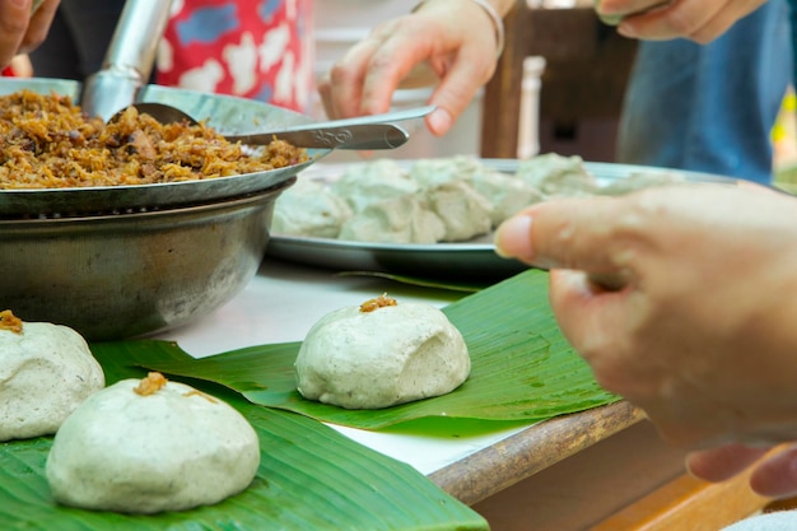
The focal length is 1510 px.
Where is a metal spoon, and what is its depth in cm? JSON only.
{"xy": [315, 133], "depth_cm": 87.9}
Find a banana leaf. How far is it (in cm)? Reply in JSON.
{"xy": [492, 389], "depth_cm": 76.8}
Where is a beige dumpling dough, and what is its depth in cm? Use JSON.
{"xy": [150, 450], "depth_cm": 64.5}
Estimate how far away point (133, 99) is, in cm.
94.0
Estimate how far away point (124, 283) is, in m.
0.780
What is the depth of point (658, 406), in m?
0.598
